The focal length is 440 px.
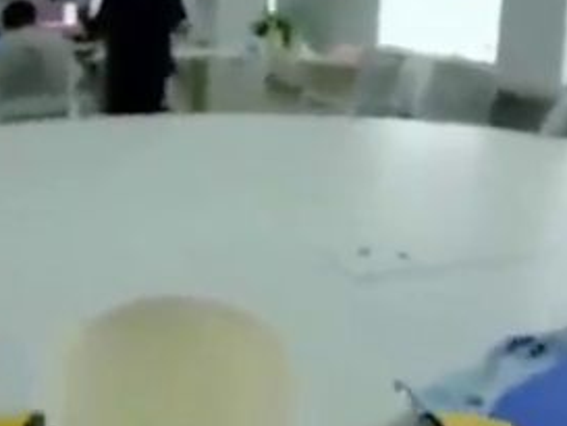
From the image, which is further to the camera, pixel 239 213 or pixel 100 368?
pixel 239 213

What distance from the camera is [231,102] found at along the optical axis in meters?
2.940

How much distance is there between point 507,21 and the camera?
104.80 inches

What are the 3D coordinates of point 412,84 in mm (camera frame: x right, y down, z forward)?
(754, -740, 2406)

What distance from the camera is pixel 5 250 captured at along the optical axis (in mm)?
299

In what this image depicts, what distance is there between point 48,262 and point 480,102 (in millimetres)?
2506

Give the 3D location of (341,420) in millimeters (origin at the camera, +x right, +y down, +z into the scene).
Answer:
(30, 97, 192)

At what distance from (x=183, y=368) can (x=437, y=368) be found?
163mm

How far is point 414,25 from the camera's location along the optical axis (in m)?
3.742

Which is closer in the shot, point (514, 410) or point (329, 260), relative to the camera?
point (514, 410)

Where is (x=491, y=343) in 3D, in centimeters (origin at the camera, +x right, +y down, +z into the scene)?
(13.6, 8.2, 25.4)

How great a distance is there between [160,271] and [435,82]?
2.299 m

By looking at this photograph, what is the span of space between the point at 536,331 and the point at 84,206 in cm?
40.0

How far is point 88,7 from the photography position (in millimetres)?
2654

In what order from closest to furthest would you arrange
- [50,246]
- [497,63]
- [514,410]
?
[514,410]
[50,246]
[497,63]

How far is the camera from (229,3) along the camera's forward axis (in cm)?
502.2

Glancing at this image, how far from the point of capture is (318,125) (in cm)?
82.2

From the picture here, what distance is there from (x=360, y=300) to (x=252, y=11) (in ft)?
18.055

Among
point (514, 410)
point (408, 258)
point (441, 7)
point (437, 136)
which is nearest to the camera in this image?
point (514, 410)

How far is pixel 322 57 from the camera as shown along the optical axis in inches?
122.82

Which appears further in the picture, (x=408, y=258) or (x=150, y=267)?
(x=408, y=258)

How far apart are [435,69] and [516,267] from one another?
214.8 centimetres

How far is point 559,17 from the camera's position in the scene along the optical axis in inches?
87.48
